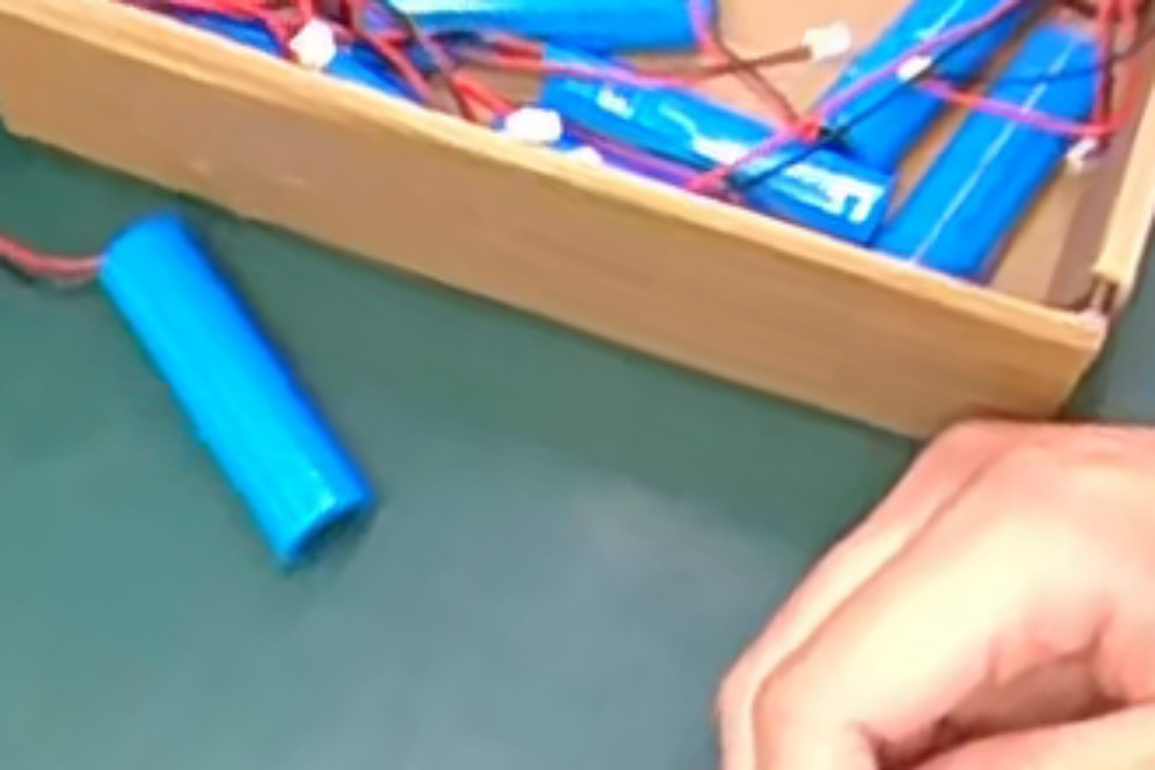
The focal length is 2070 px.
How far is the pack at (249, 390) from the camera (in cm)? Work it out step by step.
Opposite edges: (128, 226), (331, 536)
Physical size ≈ 6.6 cm
Apparent size = √((331 − 128)² + (536 − 226)²) = 371 px
Distance = focal length × physical size ÷ apparent size = 2070 × 6.6 ÷ 371 = 36.8 cm
